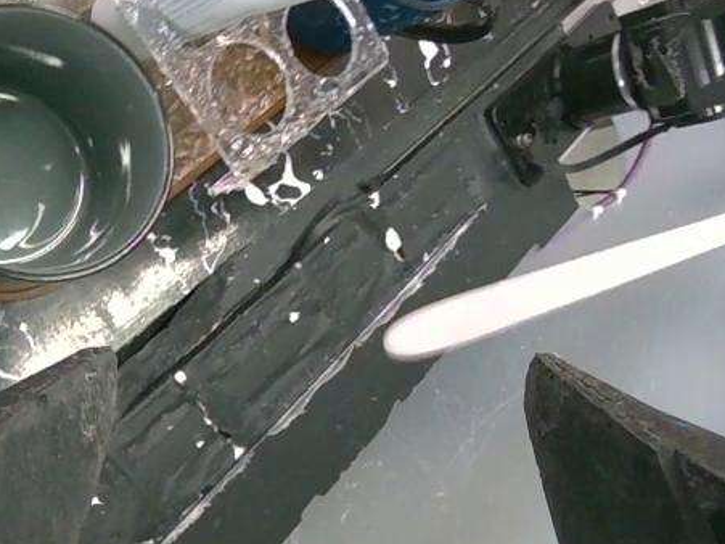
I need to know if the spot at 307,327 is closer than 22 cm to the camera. no
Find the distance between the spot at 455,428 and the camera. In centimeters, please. ~48 cm
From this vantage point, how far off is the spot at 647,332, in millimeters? ~636 mm
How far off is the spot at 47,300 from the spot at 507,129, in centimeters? ~35 cm
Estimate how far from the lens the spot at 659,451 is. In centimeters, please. ~9 cm
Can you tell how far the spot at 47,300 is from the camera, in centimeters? ~32 cm
